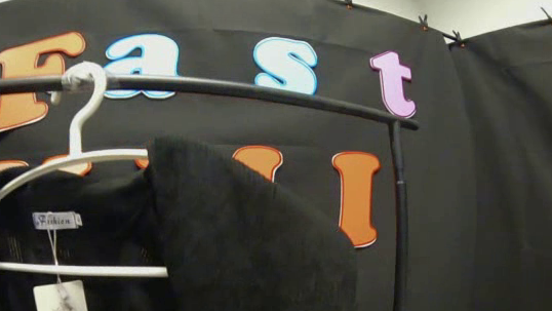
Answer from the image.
Find the black garment and give the pixel.
=> <242, 296>
What distance separates the spot at <339, 38> from the spot at <489, 224>? Use a full sentence.
=> The spot at <339, 38> and the spot at <489, 224> sit about 98.3 centimetres from each other.
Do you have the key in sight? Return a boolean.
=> False
Give me the range from the camera to the spot at <423, 298>. Use a full sentence.
=> From the viewpoint of this photo, the spot at <423, 298> is 98.8 centimetres away.
